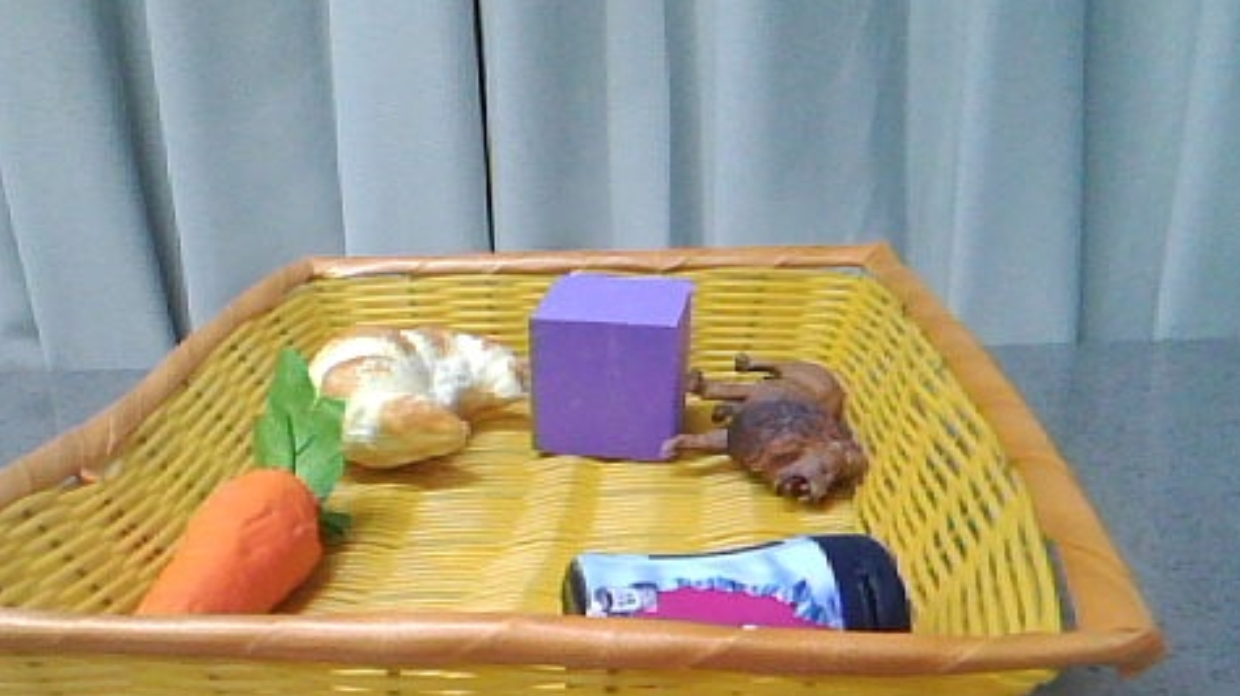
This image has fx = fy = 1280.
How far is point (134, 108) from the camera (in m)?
0.751
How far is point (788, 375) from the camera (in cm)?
52.9
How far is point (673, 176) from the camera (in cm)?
71.7
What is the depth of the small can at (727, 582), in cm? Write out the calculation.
Real size ≈ 8.0 cm
Edge pixels: (566, 582), (903, 582)
Size in the image = 903 - 566 = 337 px
Distance = focal length * real size / size in the image = 1280 * 8.0 / 337 = 30.4 cm
